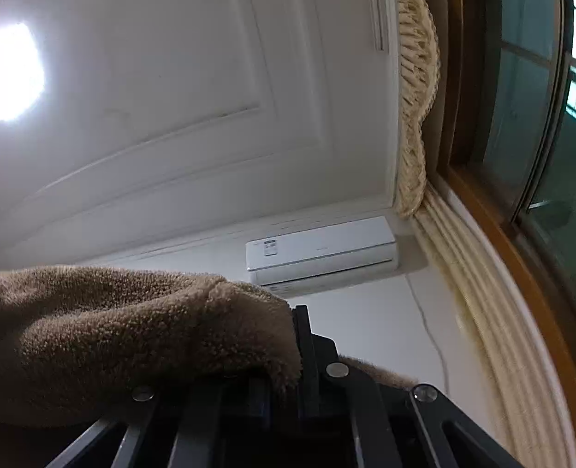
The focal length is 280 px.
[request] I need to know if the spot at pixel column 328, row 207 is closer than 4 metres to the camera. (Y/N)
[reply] Y
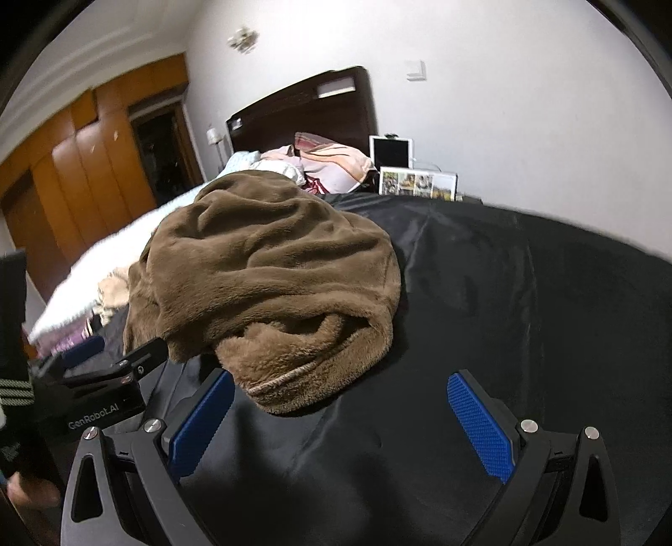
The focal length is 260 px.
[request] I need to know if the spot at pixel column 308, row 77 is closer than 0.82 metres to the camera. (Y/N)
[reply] N
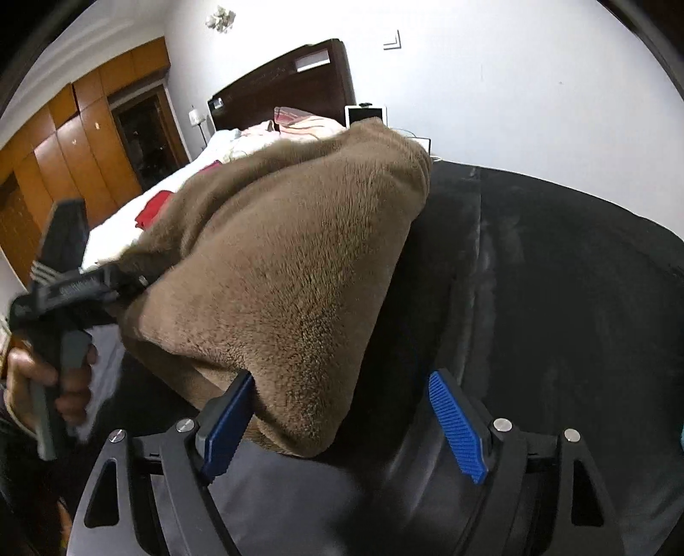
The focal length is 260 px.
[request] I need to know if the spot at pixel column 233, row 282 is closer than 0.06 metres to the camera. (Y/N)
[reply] N
